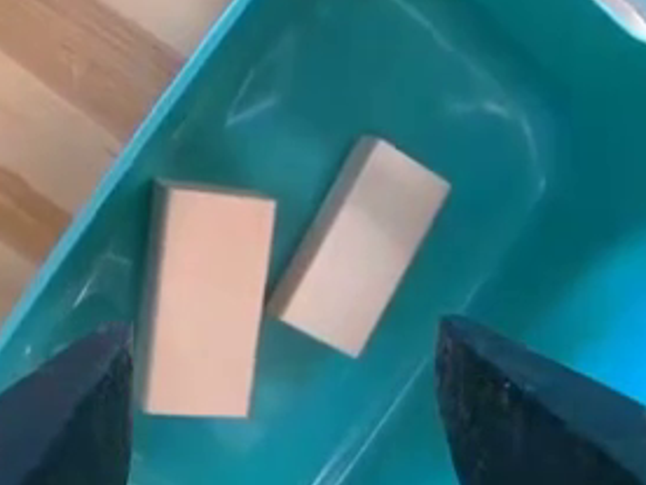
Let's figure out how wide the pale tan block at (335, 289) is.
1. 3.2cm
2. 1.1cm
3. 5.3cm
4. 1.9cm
1.
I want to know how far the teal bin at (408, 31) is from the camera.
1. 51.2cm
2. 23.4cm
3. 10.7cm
2.
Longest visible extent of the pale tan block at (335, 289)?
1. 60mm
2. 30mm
1.
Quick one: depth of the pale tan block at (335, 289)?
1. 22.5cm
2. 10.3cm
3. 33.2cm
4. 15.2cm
1.
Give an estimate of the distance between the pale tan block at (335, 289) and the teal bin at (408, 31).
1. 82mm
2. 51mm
1.
